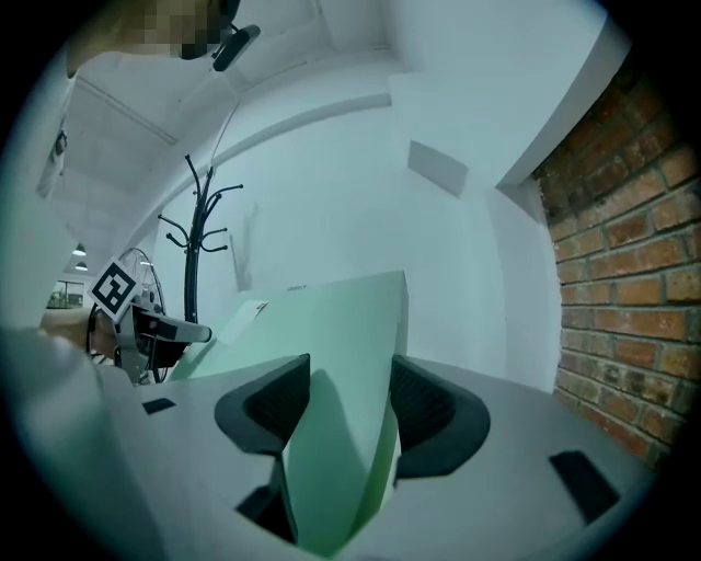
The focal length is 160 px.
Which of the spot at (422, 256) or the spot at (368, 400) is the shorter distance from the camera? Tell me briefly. The spot at (368, 400), I think.
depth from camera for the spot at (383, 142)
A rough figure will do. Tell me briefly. Estimated at 0.61 meters.
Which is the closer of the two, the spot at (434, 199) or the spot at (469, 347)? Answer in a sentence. The closer one is the spot at (469, 347).
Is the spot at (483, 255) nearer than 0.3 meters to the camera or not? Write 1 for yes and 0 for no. 0
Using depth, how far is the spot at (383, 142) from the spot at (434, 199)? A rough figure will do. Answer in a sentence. My estimate is 0.36 meters.
